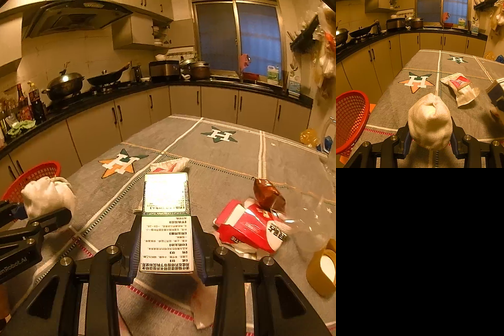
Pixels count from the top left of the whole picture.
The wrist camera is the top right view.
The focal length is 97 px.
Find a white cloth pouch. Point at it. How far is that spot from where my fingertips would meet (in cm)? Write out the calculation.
Where the fingertips would meet: at (430, 119), depth: about 13.1 cm
White cloth pouch: at (430, 123), depth: about 7.5 cm
Forward = object depth - fingertip depth = 7.5 - 13.1 = -5.6 cm
Right of the fingertips: about 0.0 cm
Down from the fingertips: about -1.2 cm
Straight-line distance = sqrt(forward^2 + right^2 + down^2) = sqrt((-5.6)^2 + 0.0^2 + (-1.2)^2) = 5.7 cm
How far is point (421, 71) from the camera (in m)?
0.335
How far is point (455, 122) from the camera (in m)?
0.183
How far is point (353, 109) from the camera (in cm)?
25.9
